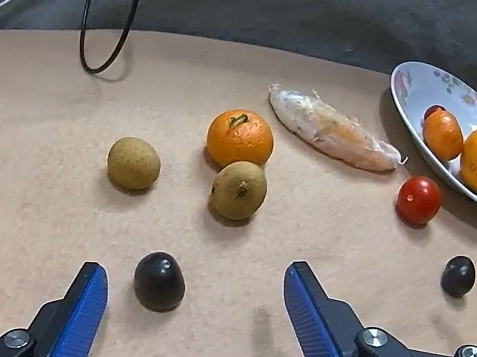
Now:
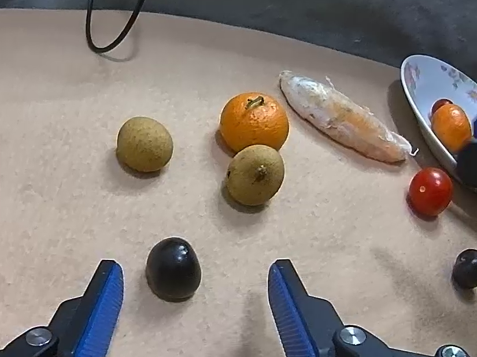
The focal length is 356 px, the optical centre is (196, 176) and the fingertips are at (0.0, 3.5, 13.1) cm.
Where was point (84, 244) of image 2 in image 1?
[77, 259]
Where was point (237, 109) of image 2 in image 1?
[221, 127]
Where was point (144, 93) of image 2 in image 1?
[135, 113]
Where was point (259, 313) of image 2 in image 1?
[241, 322]
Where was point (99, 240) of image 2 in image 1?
[91, 255]
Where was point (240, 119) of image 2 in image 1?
[225, 137]
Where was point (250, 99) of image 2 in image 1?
[233, 116]
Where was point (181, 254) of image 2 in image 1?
[164, 268]
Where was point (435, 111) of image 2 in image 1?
[426, 118]
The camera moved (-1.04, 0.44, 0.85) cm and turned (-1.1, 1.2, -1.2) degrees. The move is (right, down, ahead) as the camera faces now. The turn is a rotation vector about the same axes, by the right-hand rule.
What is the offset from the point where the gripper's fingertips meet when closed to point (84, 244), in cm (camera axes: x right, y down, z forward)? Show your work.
Match in image 1: (77, 259)
Lens distortion: too large to triangulate
Depth ~ 13.9 cm
Right of the camera ~ -4.6 cm
Down from the camera ~ 2.8 cm
From the fingertips = (right, down, depth) - fingertips = (-4.6, 2.8, 13.9) - (0.0, 3.5, 13.1) = (-4.6, -0.7, 0.8) cm
Would closing now pinch that exact spot? maybe
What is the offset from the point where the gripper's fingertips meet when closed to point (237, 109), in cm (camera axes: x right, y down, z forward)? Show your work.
Match in image 1: (221, 127)
Lens distortion: small
Corrected for the turn = (221, 127) rotated by (1.1, -1.2, 1.2) degrees = (215, 121)
Shift in x = 215 - 237 = -22 px
Pixels from centre = 215 - 196 = 19 px
Depth = (focal length * move right - pixels from centre * move ahead) / shift = (356 * (-1.04) - 19 * 0.85) / (-22) = (-370.24 - 16.15) / (-22) = -386.39 / (-22) = 17.6 cm
Right of the camera = (x - centre x) * depth / focal length = (237 - 196) * 17.6 / 356 = 2.0 cm
Down from the camera = (y - centre y) * depth / focal length = (109 - 176) * 17.6 / 356 = -3.3 cm
From the fingertips = (right, down, depth) - fingertips = (2.0, -3.3, 17.6) - (0.0, 3.5, 13.1) = (2.0, -6.8, 4.5) cm
Would closing now pinch that exact spot? no
